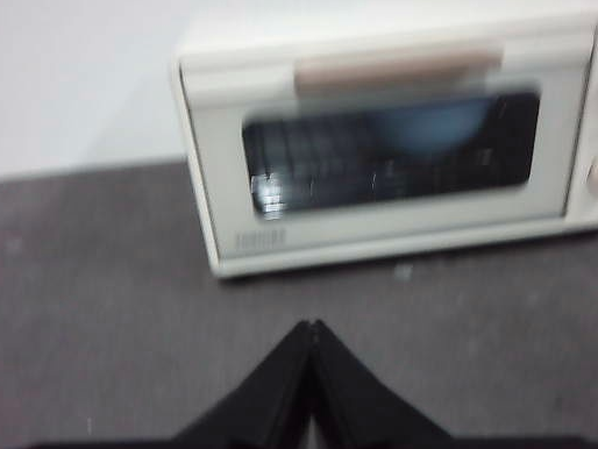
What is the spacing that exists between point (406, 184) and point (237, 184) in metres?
0.135

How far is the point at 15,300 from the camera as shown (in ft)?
1.539

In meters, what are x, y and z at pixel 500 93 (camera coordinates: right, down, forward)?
(0.148, -0.096, 0.388)

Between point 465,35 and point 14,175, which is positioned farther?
point 14,175

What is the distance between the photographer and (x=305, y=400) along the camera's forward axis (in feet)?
0.361

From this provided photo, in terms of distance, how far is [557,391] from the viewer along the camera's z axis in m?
0.329

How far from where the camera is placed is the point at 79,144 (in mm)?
722

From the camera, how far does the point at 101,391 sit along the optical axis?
0.363 meters

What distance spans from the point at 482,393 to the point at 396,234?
0.151 meters

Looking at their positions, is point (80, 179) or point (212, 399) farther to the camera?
point (80, 179)

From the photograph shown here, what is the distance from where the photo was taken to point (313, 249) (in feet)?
1.441

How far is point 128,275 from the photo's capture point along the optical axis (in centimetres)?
49.0

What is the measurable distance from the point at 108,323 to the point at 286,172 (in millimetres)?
188

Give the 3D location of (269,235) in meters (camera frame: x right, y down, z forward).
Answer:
(-0.024, 0.009, 0.429)

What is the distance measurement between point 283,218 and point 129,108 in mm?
384

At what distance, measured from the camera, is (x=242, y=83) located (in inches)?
14.23

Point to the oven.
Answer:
[418, 143]

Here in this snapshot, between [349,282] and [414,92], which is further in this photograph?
[349,282]
